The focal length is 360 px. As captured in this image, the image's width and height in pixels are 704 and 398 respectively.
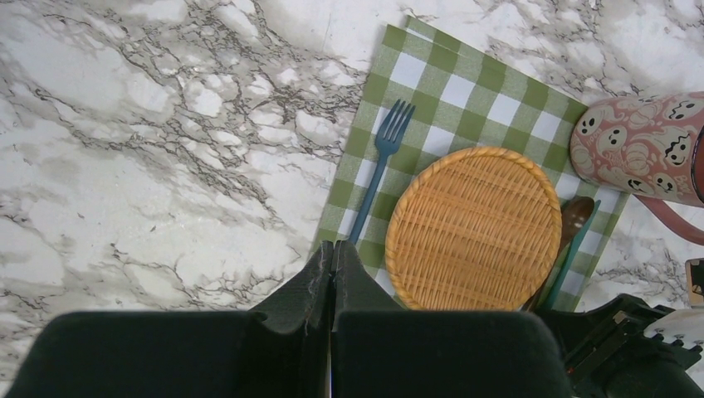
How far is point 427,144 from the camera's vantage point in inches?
12.96

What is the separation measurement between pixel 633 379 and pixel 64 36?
49.3cm

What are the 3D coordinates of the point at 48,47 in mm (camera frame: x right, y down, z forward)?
(-226, -115, 263)

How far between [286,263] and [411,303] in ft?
0.405

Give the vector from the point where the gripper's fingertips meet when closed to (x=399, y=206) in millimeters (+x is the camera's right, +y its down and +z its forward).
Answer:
(46, -16, 165)

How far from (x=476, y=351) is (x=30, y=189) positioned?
368 mm

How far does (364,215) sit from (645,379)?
0.244 metres

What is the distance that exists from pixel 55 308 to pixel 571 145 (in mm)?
495

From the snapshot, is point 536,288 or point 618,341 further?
point 536,288

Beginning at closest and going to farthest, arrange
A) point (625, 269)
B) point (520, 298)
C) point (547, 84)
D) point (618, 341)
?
point (618, 341), point (547, 84), point (520, 298), point (625, 269)

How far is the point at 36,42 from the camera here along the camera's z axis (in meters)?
0.261

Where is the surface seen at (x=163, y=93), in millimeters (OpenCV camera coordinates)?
(-152, -87, 283)

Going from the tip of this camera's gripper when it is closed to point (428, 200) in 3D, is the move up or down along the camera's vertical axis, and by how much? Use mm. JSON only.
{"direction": "up", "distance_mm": 22}

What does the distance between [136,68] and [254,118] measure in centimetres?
9.5

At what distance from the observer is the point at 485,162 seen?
0.325m

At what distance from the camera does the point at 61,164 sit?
28.2cm

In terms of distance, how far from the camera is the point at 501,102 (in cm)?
33.0

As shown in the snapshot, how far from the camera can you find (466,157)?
0.316 metres

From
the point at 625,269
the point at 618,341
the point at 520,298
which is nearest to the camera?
the point at 618,341

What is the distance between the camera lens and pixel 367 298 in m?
0.085

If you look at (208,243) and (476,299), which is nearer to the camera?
(208,243)

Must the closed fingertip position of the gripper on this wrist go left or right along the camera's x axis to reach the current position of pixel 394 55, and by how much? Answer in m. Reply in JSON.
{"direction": "right", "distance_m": 0.040}

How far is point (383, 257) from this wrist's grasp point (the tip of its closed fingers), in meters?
0.204

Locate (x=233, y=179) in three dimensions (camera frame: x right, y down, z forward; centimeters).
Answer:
(-10.4, -2.0, 30.8)

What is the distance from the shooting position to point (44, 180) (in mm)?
282

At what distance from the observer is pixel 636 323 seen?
26.9 centimetres
